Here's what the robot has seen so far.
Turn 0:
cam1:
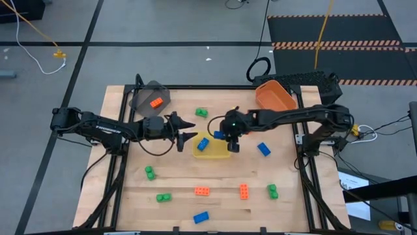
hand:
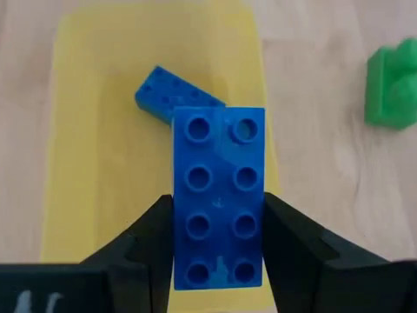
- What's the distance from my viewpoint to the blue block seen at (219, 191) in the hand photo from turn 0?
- 3.6 inches.
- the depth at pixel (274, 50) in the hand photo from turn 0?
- 9.9 inches.
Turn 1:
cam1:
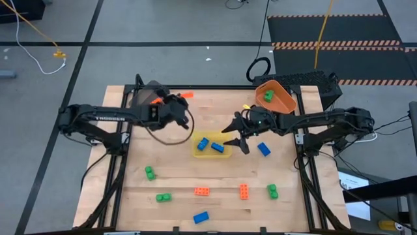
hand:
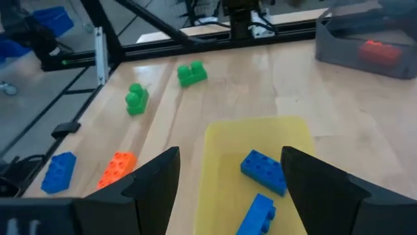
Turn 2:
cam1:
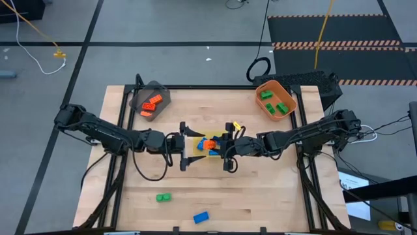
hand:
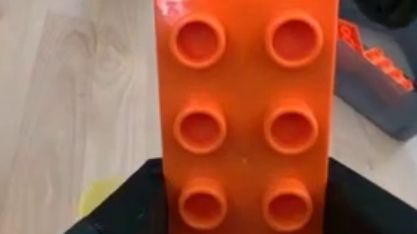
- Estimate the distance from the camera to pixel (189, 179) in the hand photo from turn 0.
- 3.6 inches.
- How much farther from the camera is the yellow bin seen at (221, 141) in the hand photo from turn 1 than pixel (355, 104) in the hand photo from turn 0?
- 2.0 inches.
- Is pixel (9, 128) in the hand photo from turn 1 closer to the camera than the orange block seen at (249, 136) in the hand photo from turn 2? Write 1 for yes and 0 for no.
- 0
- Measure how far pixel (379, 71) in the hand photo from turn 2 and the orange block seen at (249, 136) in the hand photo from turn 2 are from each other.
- 16.2 inches.
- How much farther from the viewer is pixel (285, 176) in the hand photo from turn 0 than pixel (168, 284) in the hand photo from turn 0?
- 5.4 inches.
